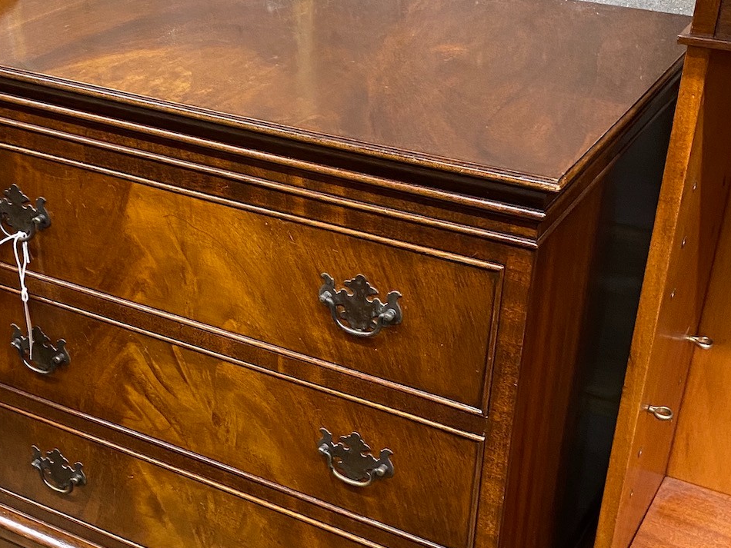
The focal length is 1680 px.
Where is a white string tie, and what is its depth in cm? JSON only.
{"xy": [20, 271], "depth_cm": 153.1}
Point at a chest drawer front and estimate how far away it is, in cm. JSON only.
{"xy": [228, 267], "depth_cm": 139.8}
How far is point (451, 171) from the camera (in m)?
1.24
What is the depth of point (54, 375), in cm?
158.8
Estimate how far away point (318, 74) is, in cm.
138.3
